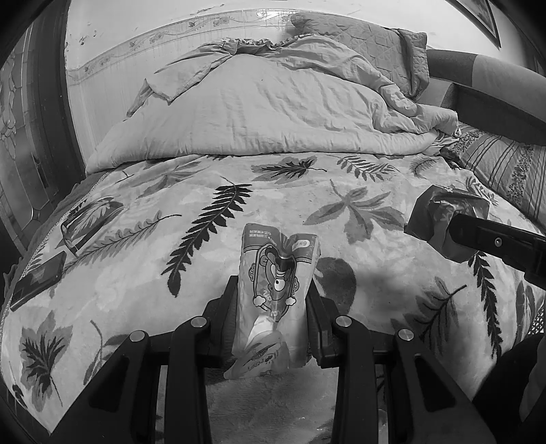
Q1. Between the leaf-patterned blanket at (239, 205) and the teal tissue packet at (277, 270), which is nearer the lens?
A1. teal tissue packet

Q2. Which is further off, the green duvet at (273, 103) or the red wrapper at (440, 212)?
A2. green duvet

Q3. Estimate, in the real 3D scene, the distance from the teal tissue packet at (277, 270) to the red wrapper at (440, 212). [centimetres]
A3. 10.3

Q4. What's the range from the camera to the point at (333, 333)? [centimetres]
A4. 7.2

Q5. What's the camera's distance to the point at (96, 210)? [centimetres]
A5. 30.0

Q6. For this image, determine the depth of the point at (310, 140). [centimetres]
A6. 48.6

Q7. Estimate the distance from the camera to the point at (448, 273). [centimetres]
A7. 17.3

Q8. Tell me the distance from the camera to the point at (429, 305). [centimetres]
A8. 14.8

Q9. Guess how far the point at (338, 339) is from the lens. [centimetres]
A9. 6.9

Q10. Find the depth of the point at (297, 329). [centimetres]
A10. 8.6

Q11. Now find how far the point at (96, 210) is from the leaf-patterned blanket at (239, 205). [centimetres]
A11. 29.2

